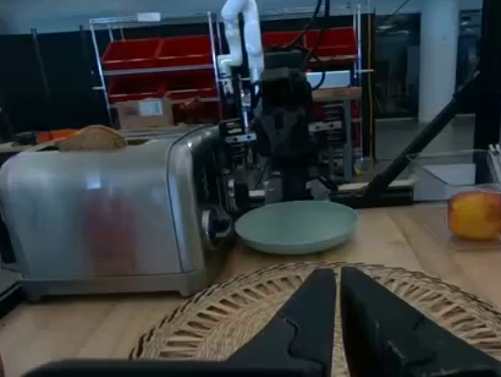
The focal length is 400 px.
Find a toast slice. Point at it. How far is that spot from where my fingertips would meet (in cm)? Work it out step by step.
Where the fingertips would meet: pixel (343, 288), depth ≈ 11.0 cm
Toast slice: pixel (93, 140), depth ≈ 47.9 cm
Forward = object depth - fingertip depth = 47.9 - 11.0 = 36.9 cm
Right of the fingertips ≈ -27.0 cm
Down from the fingertips ≈ -11.5 cm
Distance = sqrt(forward^2 + right^2 + down^2) = sqrt(36.9^2 + (-27.0)^2 + (-11.5)^2) = 47.1 cm
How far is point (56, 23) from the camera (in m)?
4.115
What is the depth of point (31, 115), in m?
4.069
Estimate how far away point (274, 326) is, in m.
0.070
